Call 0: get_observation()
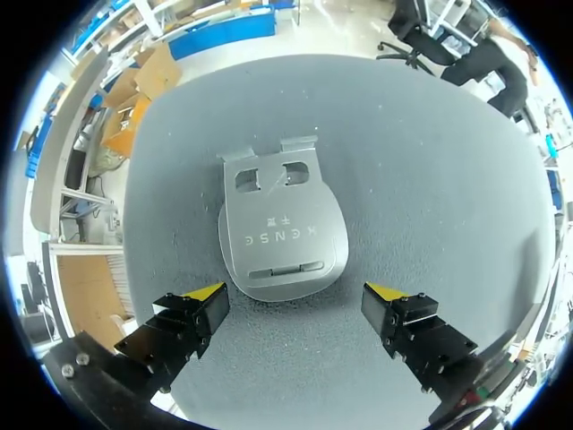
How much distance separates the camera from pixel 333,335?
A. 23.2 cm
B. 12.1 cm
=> B.
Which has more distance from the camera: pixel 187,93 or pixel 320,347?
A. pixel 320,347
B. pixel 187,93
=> B.
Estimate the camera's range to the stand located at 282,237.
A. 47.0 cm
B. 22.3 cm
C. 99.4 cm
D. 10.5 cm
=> D.
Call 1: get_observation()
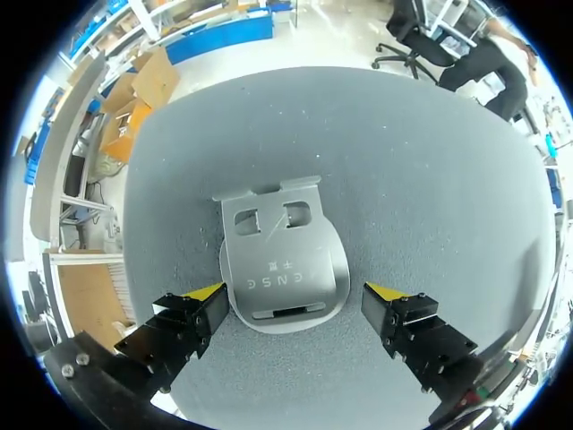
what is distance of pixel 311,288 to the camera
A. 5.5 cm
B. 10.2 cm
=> B.
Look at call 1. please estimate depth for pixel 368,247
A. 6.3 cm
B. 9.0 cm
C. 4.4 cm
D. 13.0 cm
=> D.
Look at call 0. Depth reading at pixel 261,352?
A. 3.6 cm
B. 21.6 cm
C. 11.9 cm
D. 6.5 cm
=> C.
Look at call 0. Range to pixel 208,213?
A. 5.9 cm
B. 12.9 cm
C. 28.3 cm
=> B.
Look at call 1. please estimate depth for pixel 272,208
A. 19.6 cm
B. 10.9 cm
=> B.
